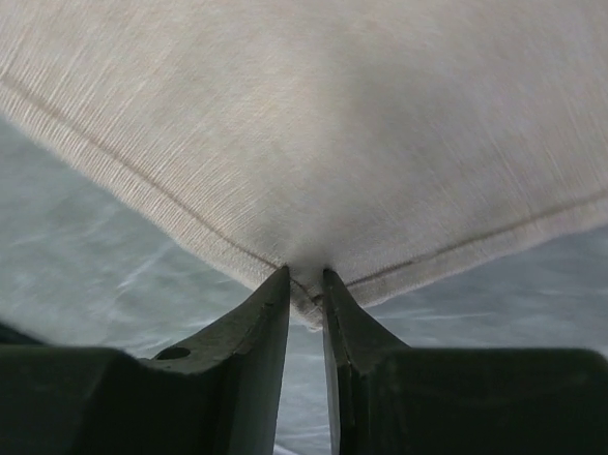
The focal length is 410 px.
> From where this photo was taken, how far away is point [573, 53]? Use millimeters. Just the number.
87
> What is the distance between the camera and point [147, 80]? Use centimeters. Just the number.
10.3
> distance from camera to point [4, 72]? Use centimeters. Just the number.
10.6
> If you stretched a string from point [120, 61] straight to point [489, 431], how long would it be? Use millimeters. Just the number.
108
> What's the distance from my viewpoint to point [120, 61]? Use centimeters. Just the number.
10.1
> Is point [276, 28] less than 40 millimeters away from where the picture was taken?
no
